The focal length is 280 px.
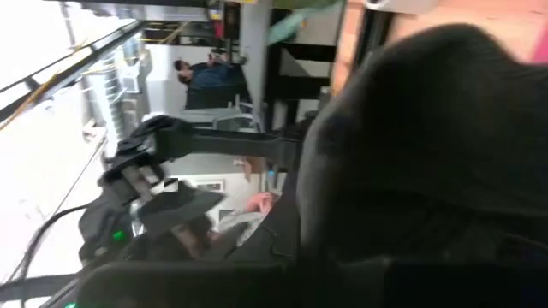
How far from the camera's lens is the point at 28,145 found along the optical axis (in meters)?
2.817

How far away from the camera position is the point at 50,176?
9.962ft

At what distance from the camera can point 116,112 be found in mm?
4326

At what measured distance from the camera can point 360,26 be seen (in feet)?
1.696

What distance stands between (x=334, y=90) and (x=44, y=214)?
11.333 feet

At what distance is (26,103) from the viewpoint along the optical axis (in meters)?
1.923

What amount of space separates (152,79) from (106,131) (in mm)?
1107

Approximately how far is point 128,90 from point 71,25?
1247 millimetres

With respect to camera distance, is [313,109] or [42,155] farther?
[42,155]

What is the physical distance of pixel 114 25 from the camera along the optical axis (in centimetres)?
393.1

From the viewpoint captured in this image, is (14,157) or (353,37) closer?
(353,37)

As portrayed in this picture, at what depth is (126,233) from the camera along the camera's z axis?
32.7 centimetres

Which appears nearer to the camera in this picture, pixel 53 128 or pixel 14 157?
pixel 14 157

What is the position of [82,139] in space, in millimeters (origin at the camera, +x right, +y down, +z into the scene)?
(-2515, -225, 3656)

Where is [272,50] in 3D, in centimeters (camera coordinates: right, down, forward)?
(0.2, -30.2, 79.6)

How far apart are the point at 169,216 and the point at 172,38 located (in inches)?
191.35

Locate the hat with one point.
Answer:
(429,136)

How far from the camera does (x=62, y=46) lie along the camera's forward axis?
3.112 metres
